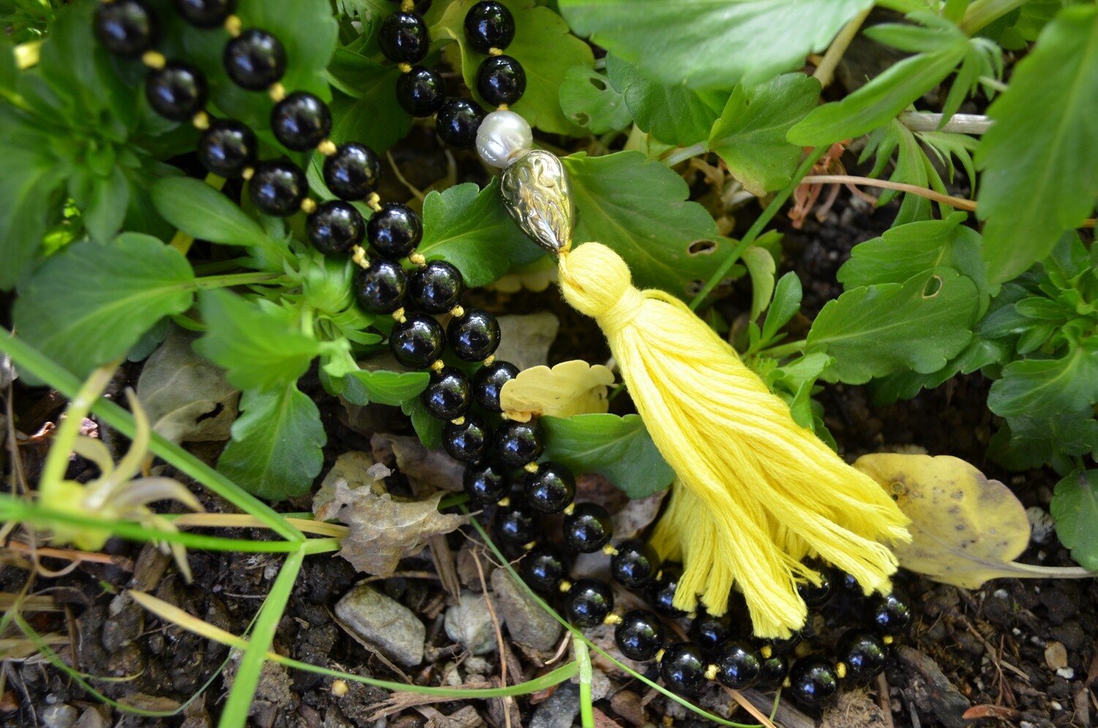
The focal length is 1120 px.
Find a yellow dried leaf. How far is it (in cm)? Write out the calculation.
Location: (557, 391)
Endpoints: (500, 400), (613, 382)
Apparent span = √((613 - 500)² + (400 - 382)²) = 114 px
Actual span ≈ 1.7 cm
Distance from the camera = focal length · actual span / apparent span = 1120 · 1.7 / 114 = 16.7 cm
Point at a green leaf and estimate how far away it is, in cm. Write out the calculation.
Location: (101, 299)
Endpoints: (20, 334), (187, 264)
Apparent span = √((187 - 20)² + (334 - 264)²) = 181 px
Actual span ≈ 2.4 cm
Distance from the camera = focal length · actual span / apparent span = 1120 · 2.4 / 181 = 14.9 cm
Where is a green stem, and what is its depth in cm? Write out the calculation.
Location: (757, 225)
Endpoints: (692, 309), (823, 146)
Apparent span = √((823 - 692)² + (309 - 146)²) = 209 px
Actual span ≈ 3.3 cm
Distance from the camera = focal length · actual span / apparent span = 1120 · 3.3 / 209 = 17.7 cm
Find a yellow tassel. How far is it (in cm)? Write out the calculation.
Location: (733, 457)
Endpoints: (579, 246), (865, 589)
Apparent span = √((865 - 579)² + (589 - 246)²) = 447 px
Actual span ≈ 6.6 cm
Distance from the camera = focal length · actual span / apparent span = 1120 · 6.6 / 447 = 16.5 cm
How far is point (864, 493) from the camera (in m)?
0.165
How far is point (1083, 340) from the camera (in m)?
0.164
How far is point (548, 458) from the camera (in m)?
0.179
